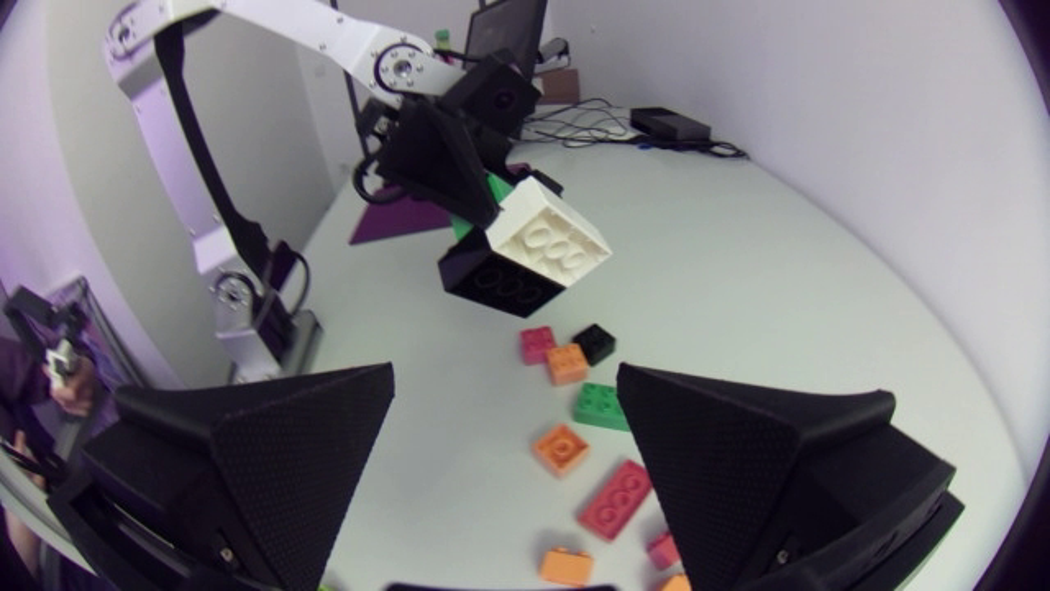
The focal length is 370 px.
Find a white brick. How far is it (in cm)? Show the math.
Pixel: (552, 245)
Edge pixels: (525, 267), (571, 209)
Apparent span = √((571 − 525)² + (267 − 209)²) = 74 px
Physical span ≈ 3.4 cm
Depth = focal length × physical span ÷ apparent span = 370 × 3.4 ÷ 74 = 17.0 cm
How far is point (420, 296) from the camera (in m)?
0.46
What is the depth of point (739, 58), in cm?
66.4
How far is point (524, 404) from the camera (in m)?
0.32
